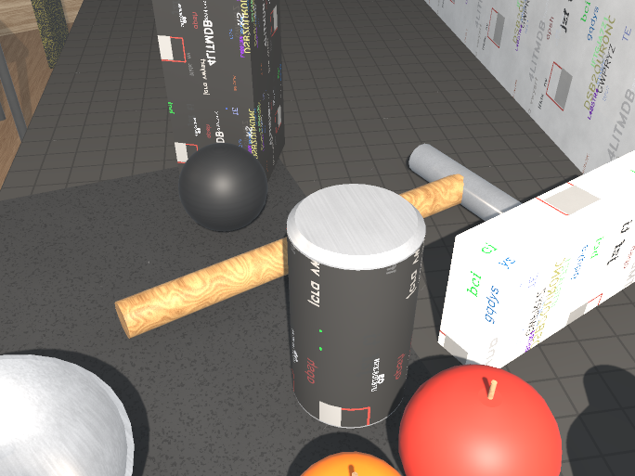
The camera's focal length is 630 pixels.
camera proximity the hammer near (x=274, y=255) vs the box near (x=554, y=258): box
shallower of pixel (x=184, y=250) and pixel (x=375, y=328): pixel (x=375, y=328)
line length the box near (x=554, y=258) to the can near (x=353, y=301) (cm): 13.1
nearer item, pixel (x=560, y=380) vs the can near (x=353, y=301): can near (x=353, y=301)
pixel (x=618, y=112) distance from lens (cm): 79.5
